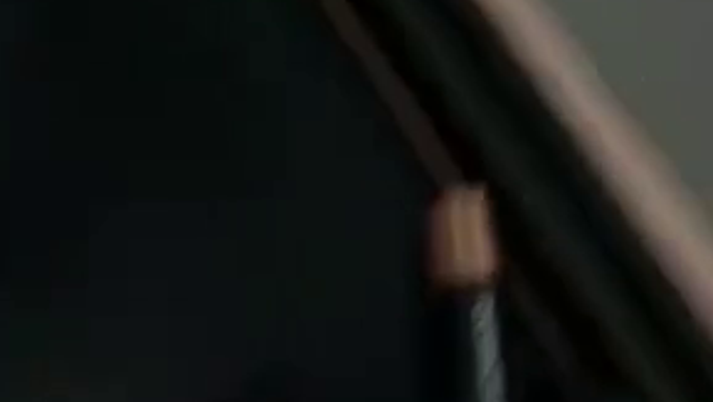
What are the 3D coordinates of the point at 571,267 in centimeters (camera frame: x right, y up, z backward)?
(3.9, -1.2, -14.7)

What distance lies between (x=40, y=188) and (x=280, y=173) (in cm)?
4.9

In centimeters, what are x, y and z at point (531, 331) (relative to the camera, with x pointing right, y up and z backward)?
(3.4, -2.5, -15.5)

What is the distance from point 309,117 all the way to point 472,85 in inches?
1.43

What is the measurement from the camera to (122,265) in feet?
0.519

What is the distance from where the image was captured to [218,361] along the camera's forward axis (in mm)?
151

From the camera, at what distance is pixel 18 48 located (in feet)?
0.582

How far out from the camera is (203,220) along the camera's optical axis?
0.535 feet

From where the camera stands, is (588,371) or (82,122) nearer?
(588,371)

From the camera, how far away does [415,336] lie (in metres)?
0.156

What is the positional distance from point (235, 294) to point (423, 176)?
46 millimetres

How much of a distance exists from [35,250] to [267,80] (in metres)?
0.061

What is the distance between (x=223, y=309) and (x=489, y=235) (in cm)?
5.4

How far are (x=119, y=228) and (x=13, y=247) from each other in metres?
0.021

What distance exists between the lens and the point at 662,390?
139 mm

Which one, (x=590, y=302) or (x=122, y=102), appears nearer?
(x=590, y=302)

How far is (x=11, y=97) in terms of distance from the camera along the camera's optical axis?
172mm

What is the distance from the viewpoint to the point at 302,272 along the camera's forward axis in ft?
0.524

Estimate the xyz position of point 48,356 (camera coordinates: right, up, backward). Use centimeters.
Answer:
(-5.9, -3.0, -15.0)

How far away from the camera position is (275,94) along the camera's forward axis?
17.6 cm

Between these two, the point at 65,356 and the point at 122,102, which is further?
the point at 122,102
